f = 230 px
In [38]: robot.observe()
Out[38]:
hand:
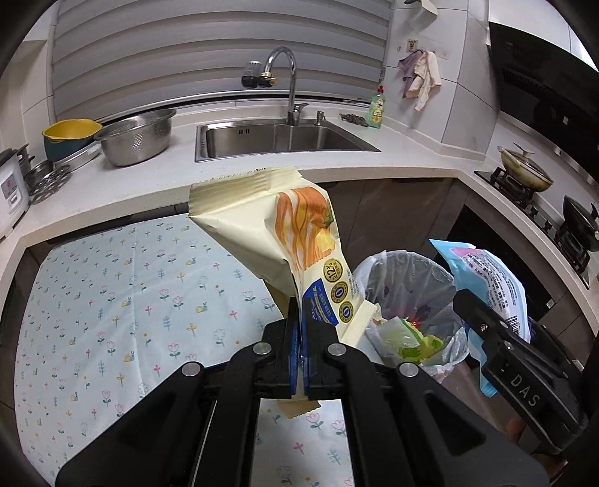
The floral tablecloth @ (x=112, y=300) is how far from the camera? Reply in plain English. The estimated depth of the floral tablecloth @ (x=112, y=300) from the camera is 0.28 metres.
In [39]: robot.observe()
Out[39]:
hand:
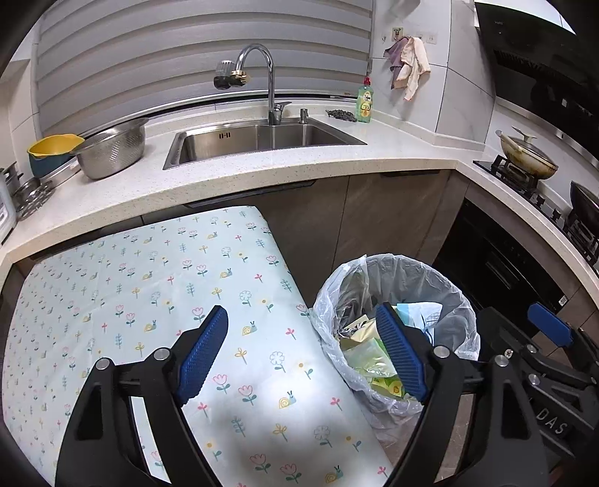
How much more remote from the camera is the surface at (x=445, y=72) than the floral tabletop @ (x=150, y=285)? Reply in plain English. Behind the floral tabletop @ (x=150, y=285), at a greater camera distance, sits the surface at (x=445, y=72), by 0.28 metres.
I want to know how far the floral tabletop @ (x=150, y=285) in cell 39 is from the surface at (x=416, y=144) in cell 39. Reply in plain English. The real-world distance between the floral tabletop @ (x=150, y=285) in cell 39 and the surface at (x=416, y=144) in cell 39 is approximately 0.91 metres.
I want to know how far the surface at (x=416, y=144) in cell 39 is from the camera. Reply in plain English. The camera is separated from the surface at (x=416, y=144) in cell 39 by 0.74 metres.
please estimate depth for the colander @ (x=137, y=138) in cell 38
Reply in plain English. The depth of the colander @ (x=137, y=138) in cell 38 is 0.45 metres.
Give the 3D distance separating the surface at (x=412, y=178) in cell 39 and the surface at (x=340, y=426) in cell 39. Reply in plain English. The Euclidean distance from the surface at (x=412, y=178) in cell 39 to the surface at (x=340, y=426) in cell 39 measures 0.72 metres.
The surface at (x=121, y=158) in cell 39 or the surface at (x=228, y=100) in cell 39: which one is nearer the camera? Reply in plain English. Between the surface at (x=121, y=158) in cell 39 and the surface at (x=228, y=100) in cell 39, the one closer to the camera is the surface at (x=121, y=158) in cell 39.
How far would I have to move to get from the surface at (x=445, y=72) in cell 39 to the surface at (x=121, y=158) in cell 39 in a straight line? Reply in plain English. Between the surface at (x=445, y=72) in cell 39 and the surface at (x=121, y=158) in cell 39, the distance is 1.15 metres.
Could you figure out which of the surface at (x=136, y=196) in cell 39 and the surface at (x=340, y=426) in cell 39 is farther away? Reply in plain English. Out of the surface at (x=136, y=196) in cell 39 and the surface at (x=340, y=426) in cell 39, the one further from the camera is the surface at (x=136, y=196) in cell 39.
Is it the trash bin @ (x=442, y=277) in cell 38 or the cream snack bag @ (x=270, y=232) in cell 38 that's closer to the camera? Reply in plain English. Comparing the trash bin @ (x=442, y=277) in cell 38 and the cream snack bag @ (x=270, y=232) in cell 38, the smaller distance from the camera belongs to the cream snack bag.
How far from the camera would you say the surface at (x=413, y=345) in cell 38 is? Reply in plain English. The surface at (x=413, y=345) in cell 38 has a depth from the camera of 0.29 metres.
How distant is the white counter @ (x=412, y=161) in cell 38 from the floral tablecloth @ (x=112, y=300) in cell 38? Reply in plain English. Measured point to point, the floral tablecloth @ (x=112, y=300) in cell 38 and the white counter @ (x=412, y=161) in cell 38 are 0.89 metres apart.
